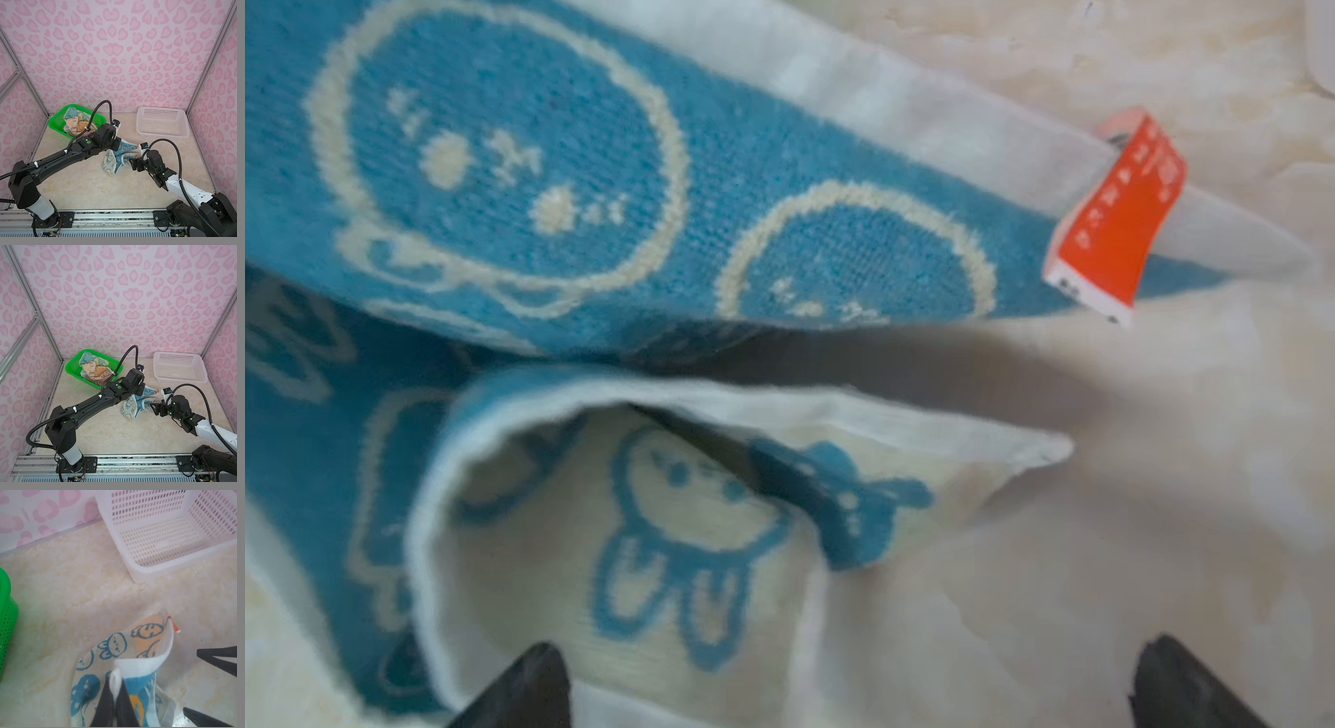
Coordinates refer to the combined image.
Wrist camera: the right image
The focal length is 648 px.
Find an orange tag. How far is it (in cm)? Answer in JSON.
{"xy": [1116, 219], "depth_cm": 10.0}
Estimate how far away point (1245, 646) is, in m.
0.161
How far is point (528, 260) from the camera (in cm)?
10.1
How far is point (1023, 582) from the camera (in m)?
0.181
